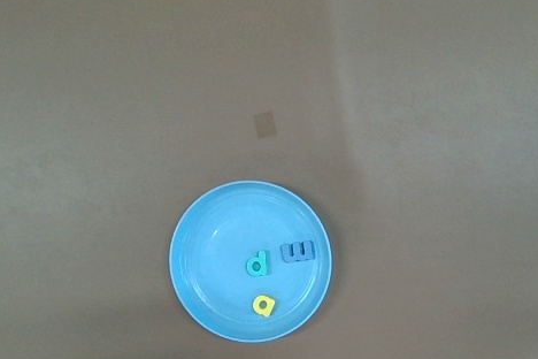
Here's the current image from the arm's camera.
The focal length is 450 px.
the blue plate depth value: 22 in
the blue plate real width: 8 in
